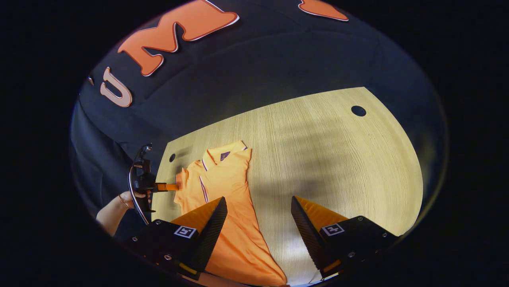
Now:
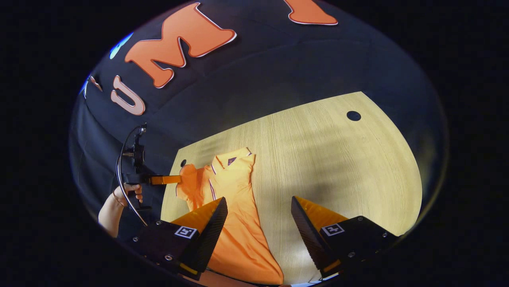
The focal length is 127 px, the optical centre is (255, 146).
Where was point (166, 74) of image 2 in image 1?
[154, 60]
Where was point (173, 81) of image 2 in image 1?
[162, 68]
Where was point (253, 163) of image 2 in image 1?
[249, 159]
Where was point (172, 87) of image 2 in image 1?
[160, 74]
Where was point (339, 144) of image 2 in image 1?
[344, 141]
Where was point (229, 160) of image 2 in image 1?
[222, 155]
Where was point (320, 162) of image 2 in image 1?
[325, 160]
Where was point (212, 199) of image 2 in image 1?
[204, 198]
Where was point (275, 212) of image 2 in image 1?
[275, 215]
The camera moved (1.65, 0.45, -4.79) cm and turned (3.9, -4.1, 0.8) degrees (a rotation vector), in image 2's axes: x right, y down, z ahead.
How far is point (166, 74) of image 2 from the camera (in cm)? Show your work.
In image 1: (154, 60)
Lens distortion: too large to triangulate
Depth by eye ≈ 28.9 cm
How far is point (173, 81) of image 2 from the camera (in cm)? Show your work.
In image 1: (162, 68)
Lens distortion: too large to triangulate
Depth by eye ≈ 33.1 cm
